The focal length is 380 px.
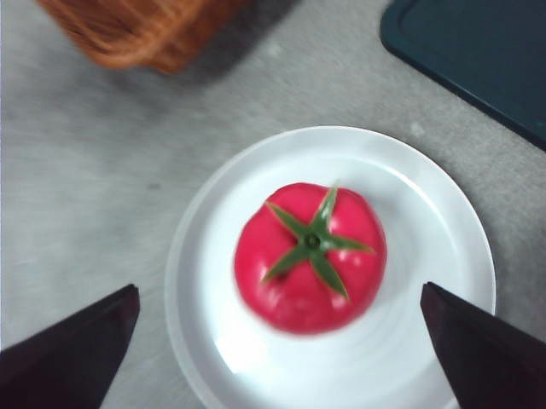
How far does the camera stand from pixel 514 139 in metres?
0.235

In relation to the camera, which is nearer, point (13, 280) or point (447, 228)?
point (447, 228)

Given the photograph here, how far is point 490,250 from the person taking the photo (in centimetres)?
22.1

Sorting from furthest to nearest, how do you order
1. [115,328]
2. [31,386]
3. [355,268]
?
[355,268] → [115,328] → [31,386]

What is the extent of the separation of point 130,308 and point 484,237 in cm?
17.9

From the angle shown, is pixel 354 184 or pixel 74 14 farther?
pixel 74 14

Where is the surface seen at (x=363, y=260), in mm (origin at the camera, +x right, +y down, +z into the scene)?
(38, 26, 175)

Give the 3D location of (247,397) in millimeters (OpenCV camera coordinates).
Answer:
(-18, 112, 222)

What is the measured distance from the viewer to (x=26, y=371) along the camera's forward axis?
0.250ft

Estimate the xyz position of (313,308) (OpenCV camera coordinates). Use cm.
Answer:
(1.5, 4.8, 17.5)

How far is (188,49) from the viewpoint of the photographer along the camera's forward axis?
0.295 meters

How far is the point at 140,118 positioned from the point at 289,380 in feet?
0.730

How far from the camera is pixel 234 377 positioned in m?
0.228

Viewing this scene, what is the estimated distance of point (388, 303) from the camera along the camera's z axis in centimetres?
22.3

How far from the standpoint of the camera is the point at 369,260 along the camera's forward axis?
176 mm

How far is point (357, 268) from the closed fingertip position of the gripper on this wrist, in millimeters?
62

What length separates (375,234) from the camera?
0.181 metres

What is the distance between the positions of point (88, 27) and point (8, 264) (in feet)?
0.614

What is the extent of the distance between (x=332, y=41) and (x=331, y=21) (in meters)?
0.018

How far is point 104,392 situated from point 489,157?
232mm

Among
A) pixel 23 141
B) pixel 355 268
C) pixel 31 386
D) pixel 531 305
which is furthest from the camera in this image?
pixel 23 141

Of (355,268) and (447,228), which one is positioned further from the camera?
(447,228)

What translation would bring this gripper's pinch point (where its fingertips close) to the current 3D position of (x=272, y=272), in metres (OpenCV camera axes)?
(-0.004, 0.002, 0.050)

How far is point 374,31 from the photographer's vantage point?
0.912 ft

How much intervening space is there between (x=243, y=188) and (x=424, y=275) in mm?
125

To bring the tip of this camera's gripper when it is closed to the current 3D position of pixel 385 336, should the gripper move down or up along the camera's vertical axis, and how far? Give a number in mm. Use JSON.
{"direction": "down", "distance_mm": 46}

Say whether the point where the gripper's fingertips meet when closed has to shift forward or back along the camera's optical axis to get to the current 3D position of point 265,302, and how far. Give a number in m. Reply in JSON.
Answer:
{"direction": "forward", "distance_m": 0.056}
